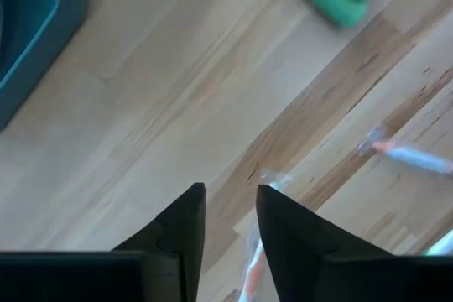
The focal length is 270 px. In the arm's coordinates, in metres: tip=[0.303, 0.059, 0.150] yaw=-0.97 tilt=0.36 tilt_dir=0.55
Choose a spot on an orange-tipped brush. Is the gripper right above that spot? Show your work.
Orange-tipped brush: pixel (417, 159)
Where the gripper would land: (214, 176)
Offset right in the image ~ 0.180 m
Offset up in the image ~ 0.015 m
Image right, in the arm's axes = (cos(yaw), sin(yaw)) = (cos(-0.97), sin(-0.97)) = (0.565, -0.825)
Image up, in the arm's axes = (-sin(yaw), cos(yaw)) = (0.825, 0.565)
Move = offset right * image right + offset up * image up = 0.180 * (0.565, -0.825) + 0.015 * (0.825, 0.565) = (0.114, -0.140) m
New position = tip + move = (0.303, 0.059) + (0.114, -0.140) = (0.417, -0.081) m
Distance to move = sqrt(0.114**2 + (-0.140)**2) = 0.181 m
Lined up (within 0.02 m)? 0.181 >= 0.02, so no
